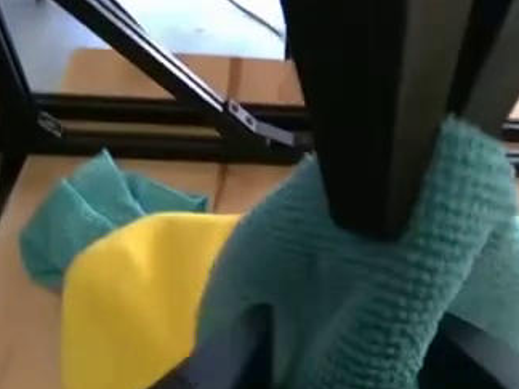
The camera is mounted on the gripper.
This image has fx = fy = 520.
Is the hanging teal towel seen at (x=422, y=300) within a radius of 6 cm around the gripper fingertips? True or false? True.
